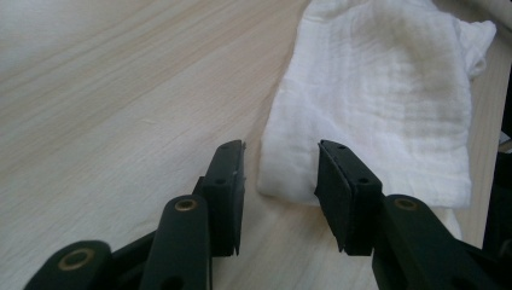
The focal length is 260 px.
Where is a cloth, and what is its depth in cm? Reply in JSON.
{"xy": [374, 103], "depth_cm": 15.0}
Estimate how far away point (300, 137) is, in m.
0.11
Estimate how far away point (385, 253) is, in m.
0.07
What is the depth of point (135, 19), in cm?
13.6
